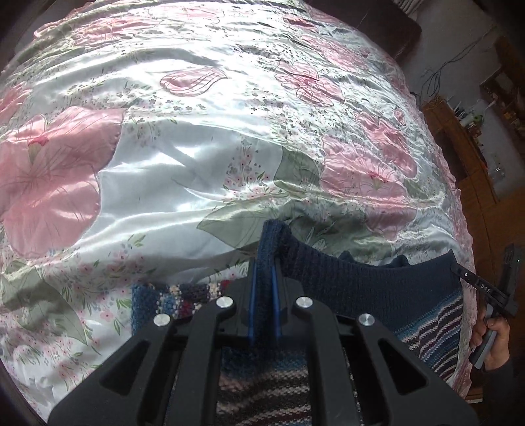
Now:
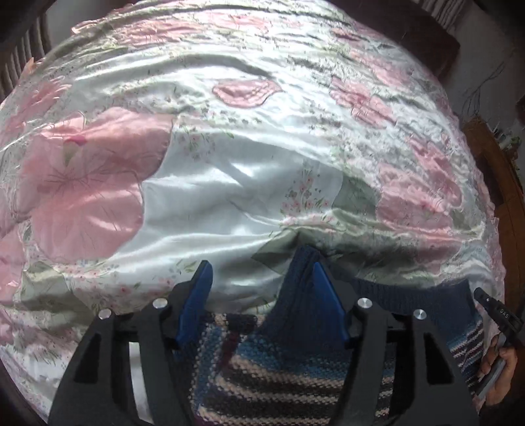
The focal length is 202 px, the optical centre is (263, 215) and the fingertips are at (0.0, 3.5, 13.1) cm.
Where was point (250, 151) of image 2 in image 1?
[192, 134]
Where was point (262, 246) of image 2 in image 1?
[206, 218]
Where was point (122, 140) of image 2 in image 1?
[79, 136]
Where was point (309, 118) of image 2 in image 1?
[252, 100]
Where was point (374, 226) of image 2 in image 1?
[318, 194]
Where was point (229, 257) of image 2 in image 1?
[176, 231]
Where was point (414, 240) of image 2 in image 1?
[362, 206]
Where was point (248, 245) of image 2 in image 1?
[193, 219]
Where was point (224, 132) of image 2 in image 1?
[168, 120]
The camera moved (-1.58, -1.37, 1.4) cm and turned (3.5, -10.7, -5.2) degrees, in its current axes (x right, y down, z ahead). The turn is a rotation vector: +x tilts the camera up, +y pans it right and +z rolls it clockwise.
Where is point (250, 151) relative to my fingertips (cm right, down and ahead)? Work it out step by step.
Match in image 1: (192, 134)
Lens distortion: too large to triangulate
Estimated depth ≈ 17.4 cm
Right of the camera ≈ -1.2 cm
Down from the camera ≈ -5.7 cm
Offset = (right, down, depth) - fingertips = (-1.2, -5.7, 17.4) - (0.0, 3.5, 13.1) = (-1.2, -9.2, 4.3) cm
Between the fingers? no
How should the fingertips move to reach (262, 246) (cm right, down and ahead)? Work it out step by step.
Match in image 1: (206, 218)
Lens distortion: small
With the camera's turn undone = (206, 218) rotated by (-3.5, 10.7, 5.2) degrees = (244, 227)
Shift in y = 227 - 246 = -19 px
Pixels from centre = 227 - 215 = 12 px
Depth = (focal length · move down - pixels from centre · move ahead) / shift = (202 · (-1.37) - 12 · 1.4) / (-19) = (-276.74 - 16.8) / (-19) = -293.54 / (-19) = 15.4 cm
Right of the camera = (x - centre x) · depth / focal length = (262 - 263) · 15.4 / 202 = -0.1 cm
Down from the camera = (y - centre y) · depth / focal length = (246 - 215) · 15.4 / 202 = 2.4 cm
Offset = (right, down, depth) - fingertips = (-0.1, 2.4, 15.4) - (0.0, 3.5, 13.1) = (-0.1, -1.1, 2.3) cm
Between the fingers? no
